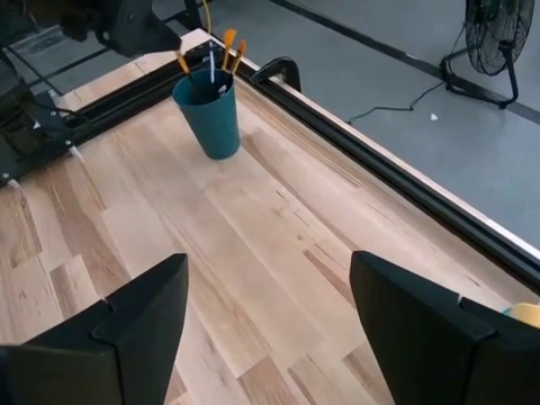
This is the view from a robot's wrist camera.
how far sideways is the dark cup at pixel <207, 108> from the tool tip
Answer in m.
0.053 left

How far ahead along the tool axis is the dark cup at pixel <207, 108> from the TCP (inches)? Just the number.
14.5

